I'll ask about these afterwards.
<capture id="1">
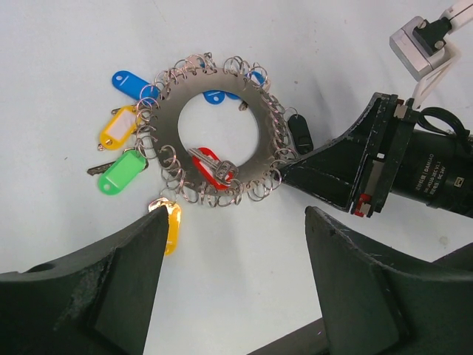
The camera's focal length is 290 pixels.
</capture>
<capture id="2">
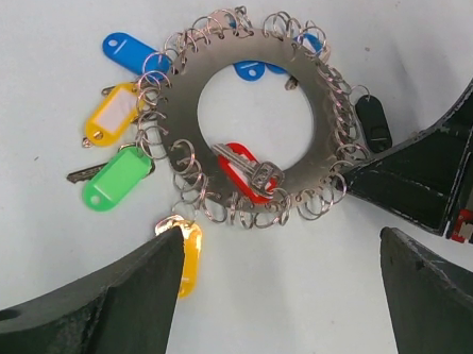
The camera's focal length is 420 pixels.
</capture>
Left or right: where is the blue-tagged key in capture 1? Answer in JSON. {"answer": "left"}
